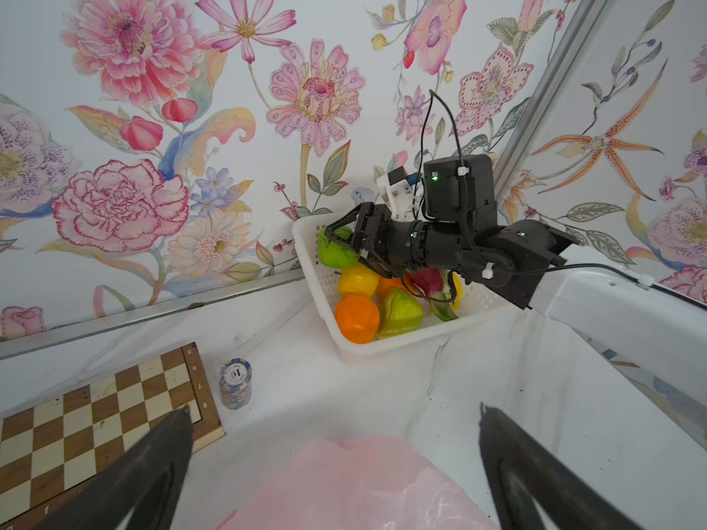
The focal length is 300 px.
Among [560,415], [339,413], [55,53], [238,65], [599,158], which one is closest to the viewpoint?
[55,53]

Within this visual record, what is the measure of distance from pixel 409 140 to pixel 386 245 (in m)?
0.265

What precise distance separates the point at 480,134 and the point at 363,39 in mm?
344

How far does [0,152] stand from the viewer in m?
0.286

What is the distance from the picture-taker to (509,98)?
0.607m

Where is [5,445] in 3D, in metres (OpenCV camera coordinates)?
(-0.356, 0.173, 0.286)

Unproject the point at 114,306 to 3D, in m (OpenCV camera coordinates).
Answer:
(-0.383, 0.063, 0.455)

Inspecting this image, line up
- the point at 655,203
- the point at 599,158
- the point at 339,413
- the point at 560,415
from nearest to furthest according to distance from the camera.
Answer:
1. the point at 339,413
2. the point at 560,415
3. the point at 655,203
4. the point at 599,158

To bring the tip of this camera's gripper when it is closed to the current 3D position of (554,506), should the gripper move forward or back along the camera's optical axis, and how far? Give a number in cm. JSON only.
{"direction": "back", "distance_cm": 2.8}

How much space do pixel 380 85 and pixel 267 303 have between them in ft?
1.239

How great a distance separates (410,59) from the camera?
1.498 ft

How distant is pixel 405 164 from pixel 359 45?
230 mm

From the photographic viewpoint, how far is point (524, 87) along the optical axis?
606 millimetres

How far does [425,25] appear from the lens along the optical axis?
43.4 cm

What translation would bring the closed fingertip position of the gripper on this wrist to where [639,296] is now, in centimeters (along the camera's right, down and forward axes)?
(21.7, -2.7, 13.7)

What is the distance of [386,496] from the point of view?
0.747ft

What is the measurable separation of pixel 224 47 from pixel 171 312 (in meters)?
0.368

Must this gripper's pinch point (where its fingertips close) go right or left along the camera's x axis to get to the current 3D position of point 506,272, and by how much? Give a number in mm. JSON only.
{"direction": "right", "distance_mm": 145}

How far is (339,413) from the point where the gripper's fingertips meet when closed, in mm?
343

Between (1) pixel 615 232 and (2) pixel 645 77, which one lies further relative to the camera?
(1) pixel 615 232

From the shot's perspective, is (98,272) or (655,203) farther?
(655,203)

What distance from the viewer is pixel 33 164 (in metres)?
0.305

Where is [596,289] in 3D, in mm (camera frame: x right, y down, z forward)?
(189, 18, 244)

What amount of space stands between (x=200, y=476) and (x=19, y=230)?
34.9 centimetres

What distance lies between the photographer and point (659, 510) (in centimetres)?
41.5

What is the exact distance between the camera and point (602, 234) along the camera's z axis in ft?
1.984

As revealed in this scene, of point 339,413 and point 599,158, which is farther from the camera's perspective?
point 599,158
